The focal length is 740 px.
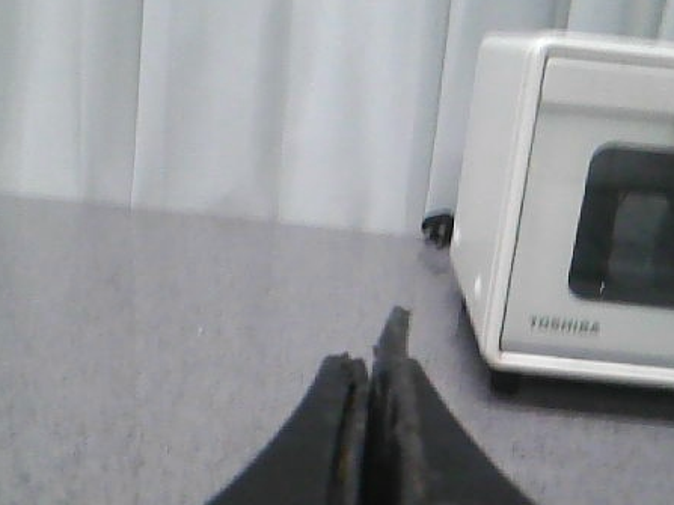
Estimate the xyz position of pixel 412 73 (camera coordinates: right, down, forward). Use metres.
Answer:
(0.078, -0.185, 0.758)

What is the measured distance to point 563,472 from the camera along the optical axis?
37.2 cm

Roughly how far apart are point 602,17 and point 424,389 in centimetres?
72.6

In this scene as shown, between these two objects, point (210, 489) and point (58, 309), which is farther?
point (58, 309)

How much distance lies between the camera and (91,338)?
1.595 ft

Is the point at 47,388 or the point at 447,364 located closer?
the point at 47,388

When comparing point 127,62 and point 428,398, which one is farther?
point 127,62

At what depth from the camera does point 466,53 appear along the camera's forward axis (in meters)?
0.751

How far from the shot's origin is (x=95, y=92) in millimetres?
769

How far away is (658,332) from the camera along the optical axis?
0.418 m

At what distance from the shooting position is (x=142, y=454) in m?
0.360

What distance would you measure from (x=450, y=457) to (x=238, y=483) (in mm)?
24

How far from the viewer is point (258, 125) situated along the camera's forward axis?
0.777 meters

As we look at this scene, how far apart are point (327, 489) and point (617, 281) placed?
14.50 inches

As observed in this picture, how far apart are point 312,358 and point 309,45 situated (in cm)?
38.8

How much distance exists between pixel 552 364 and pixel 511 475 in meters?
0.080

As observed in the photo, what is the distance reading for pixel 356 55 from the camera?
754mm

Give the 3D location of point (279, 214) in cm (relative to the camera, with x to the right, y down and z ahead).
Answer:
(-6.2, -4.1, 80.5)

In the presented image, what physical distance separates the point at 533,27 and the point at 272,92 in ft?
0.901

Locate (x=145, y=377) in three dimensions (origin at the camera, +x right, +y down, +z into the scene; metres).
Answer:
(-0.111, 0.072, 0.438)

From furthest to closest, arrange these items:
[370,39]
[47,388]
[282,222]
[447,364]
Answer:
[282,222] → [370,39] → [447,364] → [47,388]

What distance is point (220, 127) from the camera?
77.7 cm

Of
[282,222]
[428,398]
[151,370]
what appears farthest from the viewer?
[282,222]
